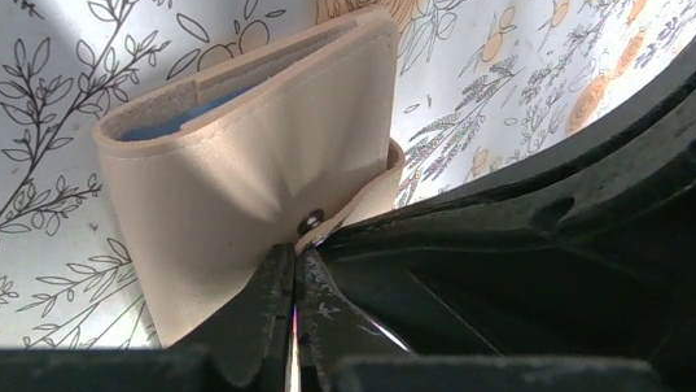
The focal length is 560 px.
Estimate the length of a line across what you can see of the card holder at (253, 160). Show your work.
True span ≈ 7.2 cm
Edge pixels: (121, 233), (389, 126)
Span in the image = √((389 − 121)² + (233 − 126)²) = 289 px
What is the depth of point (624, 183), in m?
0.080
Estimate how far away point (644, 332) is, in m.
0.093
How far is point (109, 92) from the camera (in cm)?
10.4
